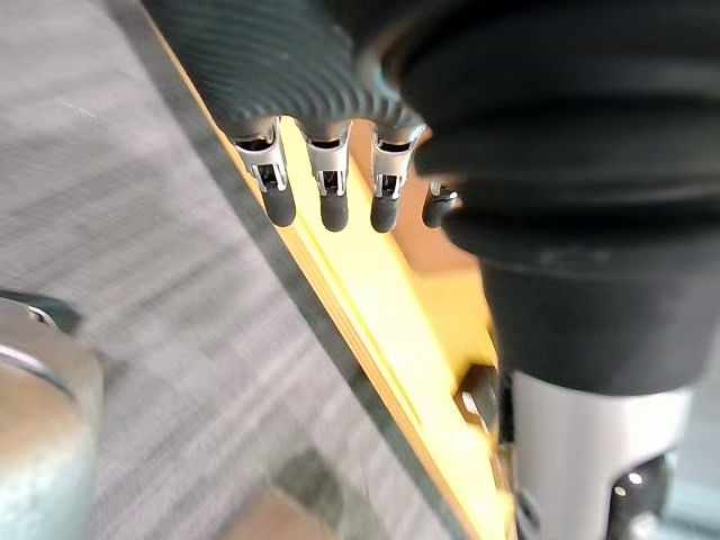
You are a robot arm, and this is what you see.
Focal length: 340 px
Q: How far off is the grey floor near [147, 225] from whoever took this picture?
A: 485 millimetres
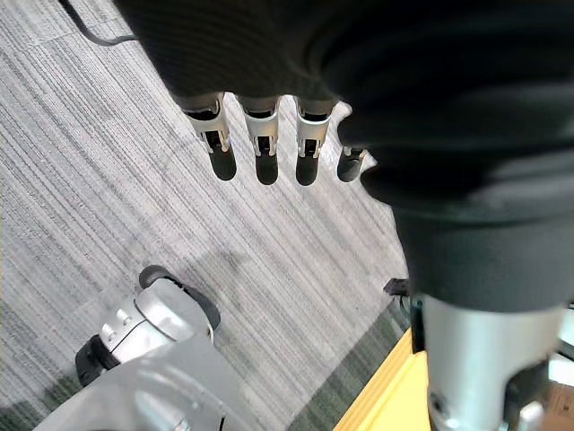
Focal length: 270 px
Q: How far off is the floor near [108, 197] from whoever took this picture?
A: 512 millimetres
